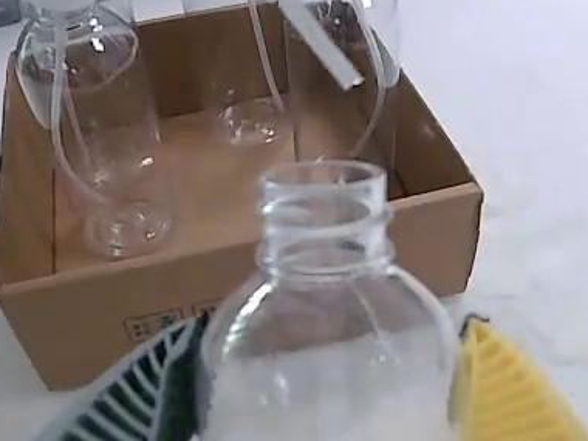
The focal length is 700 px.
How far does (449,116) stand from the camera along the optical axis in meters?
0.33

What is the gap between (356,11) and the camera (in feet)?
0.79

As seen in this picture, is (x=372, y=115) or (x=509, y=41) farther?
(x=509, y=41)

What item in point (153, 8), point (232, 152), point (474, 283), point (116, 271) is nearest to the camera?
point (116, 271)

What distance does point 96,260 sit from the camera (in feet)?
0.95

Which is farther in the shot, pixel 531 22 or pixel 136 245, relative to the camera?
pixel 531 22

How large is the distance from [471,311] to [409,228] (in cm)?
4.5

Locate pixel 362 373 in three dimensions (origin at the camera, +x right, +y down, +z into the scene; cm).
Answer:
(1.1, 2.4, 11.0)

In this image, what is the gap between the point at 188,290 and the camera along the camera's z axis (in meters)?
0.22

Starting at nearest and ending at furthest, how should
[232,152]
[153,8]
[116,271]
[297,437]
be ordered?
[297,437]
[116,271]
[232,152]
[153,8]

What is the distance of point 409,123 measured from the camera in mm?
289

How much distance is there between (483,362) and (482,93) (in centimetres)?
25.2

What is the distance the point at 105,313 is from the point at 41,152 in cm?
13.5

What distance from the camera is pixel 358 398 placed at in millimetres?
110

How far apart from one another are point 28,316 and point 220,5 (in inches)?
6.67

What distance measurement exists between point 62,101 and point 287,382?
0.17 meters

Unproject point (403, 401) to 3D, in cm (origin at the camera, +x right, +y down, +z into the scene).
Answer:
(1.7, 2.9, 11.2)

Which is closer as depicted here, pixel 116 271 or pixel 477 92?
pixel 116 271

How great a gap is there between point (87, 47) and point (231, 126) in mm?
115

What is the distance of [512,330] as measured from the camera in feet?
0.80

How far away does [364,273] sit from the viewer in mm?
112

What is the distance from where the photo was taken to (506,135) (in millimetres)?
318

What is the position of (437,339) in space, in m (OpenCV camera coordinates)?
(0.024, 0.020, 0.117)
